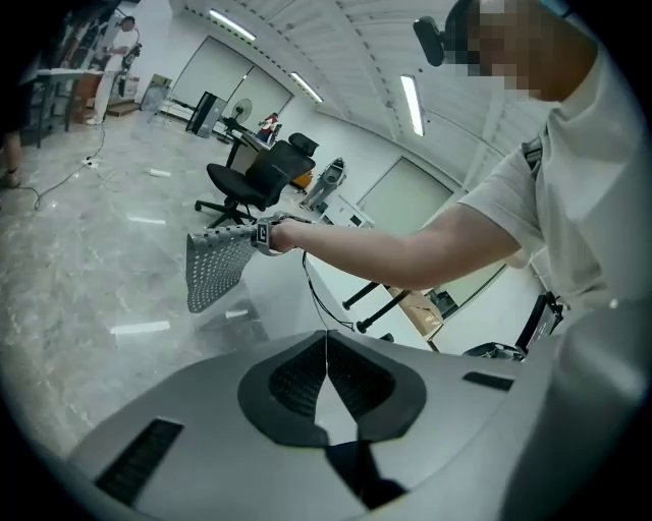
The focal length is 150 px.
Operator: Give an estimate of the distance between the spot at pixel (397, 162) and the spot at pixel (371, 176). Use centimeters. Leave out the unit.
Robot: 74.4
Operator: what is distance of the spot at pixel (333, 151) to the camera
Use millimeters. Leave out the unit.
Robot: 4069
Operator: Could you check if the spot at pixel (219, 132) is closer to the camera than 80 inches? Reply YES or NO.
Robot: NO
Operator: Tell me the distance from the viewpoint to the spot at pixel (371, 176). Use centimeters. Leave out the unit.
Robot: 353.3
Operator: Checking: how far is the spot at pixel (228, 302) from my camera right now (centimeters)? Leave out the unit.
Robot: 82.7
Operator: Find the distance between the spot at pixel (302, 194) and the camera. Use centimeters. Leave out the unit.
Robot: 400.0
